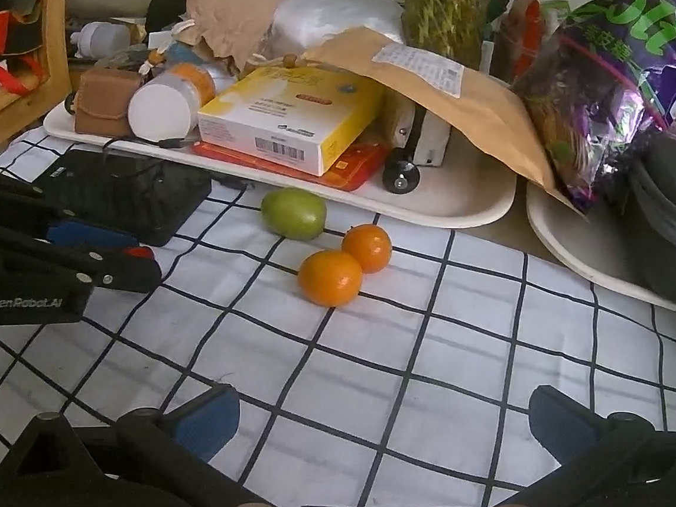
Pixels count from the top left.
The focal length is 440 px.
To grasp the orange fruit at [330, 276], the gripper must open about 3.2 cm.
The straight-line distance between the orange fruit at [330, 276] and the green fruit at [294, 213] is 5.2 cm.
